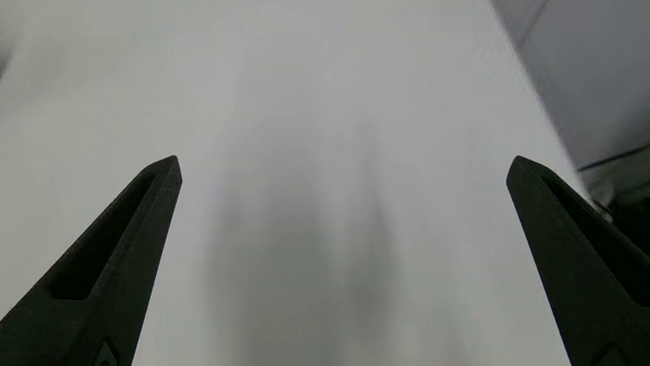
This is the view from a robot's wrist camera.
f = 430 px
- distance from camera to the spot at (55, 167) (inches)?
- I'd say 12.5 in.
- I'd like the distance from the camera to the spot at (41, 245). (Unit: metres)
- The spot at (41, 245) sits about 0.278 m away.
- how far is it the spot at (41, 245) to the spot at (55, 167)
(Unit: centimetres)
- 6.9 cm or so.
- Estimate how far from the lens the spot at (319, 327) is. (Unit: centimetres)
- About 27.6 cm.
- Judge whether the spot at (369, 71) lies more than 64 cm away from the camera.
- nope
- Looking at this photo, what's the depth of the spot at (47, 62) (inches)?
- That's 15.1 in.
